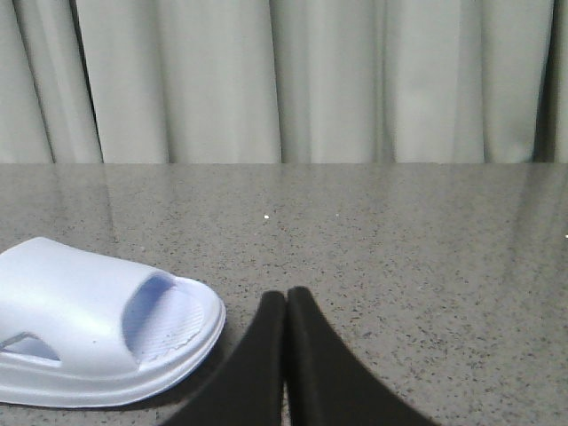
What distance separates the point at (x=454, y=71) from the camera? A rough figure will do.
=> about 0.58 meters
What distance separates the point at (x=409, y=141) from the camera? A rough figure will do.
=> about 0.63 meters
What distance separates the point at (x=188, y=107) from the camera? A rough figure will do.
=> about 0.63 meters
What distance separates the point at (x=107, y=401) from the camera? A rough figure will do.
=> about 0.21 meters
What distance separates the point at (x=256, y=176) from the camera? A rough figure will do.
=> about 0.58 meters
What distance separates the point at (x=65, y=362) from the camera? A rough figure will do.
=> about 0.21 meters
